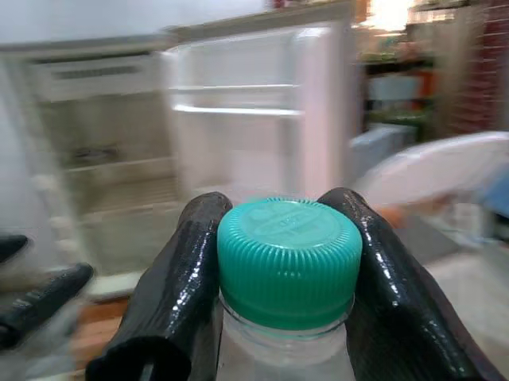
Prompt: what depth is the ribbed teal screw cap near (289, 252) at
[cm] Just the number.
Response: 6.1

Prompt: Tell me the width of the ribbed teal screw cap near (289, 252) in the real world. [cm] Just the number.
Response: 2.8

